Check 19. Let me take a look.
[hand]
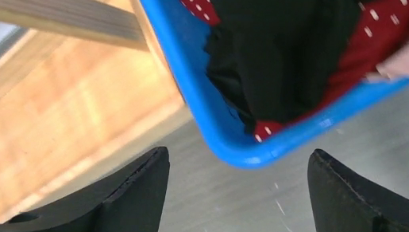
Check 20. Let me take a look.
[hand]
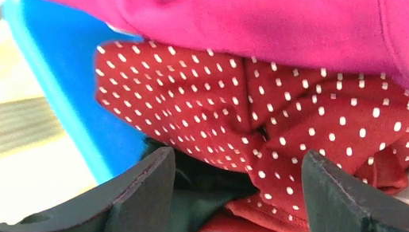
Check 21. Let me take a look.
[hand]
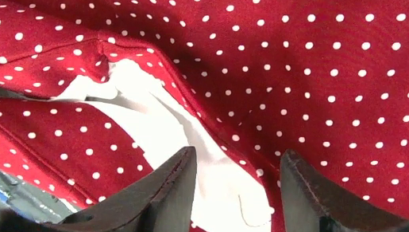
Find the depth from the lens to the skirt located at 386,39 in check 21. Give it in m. 0.138
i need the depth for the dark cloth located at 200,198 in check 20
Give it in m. 0.270
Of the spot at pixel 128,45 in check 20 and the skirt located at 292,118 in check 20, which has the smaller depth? skirt located at 292,118 in check 20
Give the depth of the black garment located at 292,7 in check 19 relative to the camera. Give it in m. 0.191
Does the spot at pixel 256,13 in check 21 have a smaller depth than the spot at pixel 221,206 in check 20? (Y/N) Y.
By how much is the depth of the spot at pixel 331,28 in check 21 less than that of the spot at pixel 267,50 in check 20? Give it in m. 0.054
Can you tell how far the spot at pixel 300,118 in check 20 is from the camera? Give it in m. 0.185
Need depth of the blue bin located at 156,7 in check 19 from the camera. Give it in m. 0.322
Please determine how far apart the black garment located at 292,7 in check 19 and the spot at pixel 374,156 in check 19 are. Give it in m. 0.213
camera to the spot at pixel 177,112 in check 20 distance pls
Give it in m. 0.255
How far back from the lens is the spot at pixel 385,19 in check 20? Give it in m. 0.147
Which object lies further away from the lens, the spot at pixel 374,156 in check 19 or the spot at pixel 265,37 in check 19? spot at pixel 374,156 in check 19
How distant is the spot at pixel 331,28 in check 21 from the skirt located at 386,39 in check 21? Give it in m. 0.024
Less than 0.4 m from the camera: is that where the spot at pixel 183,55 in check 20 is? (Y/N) Y.
